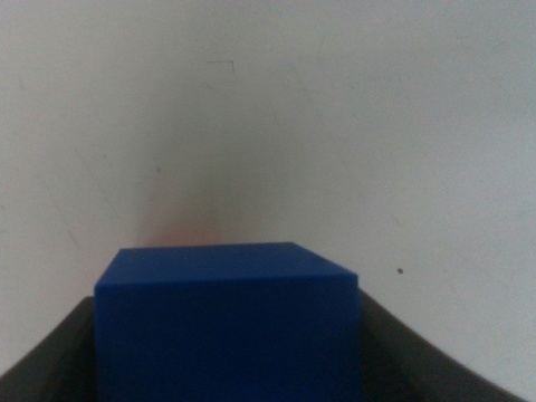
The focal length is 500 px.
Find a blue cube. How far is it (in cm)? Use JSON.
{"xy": [227, 318], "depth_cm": 10.3}
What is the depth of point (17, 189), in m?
0.256
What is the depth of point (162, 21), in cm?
26.6
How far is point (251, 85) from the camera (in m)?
0.270
